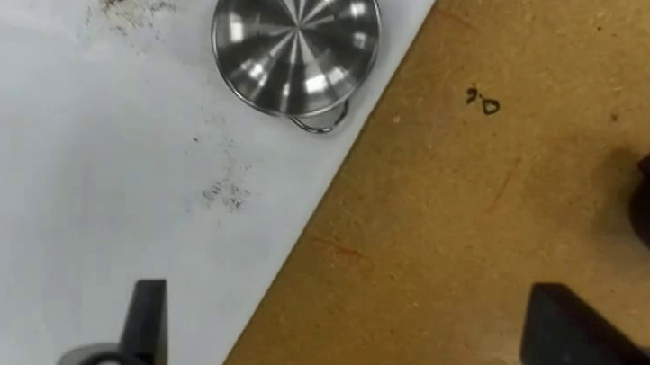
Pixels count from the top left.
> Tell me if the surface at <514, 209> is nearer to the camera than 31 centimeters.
nope
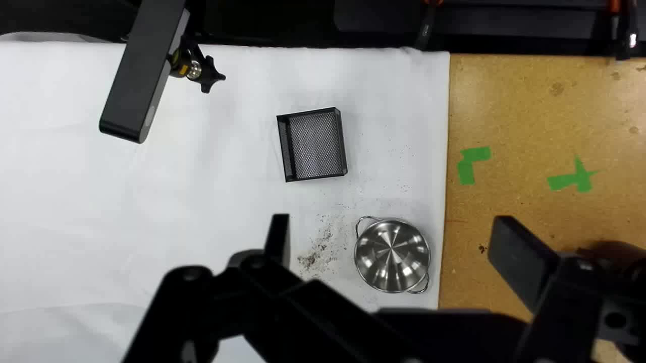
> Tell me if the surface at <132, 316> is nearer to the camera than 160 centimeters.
yep
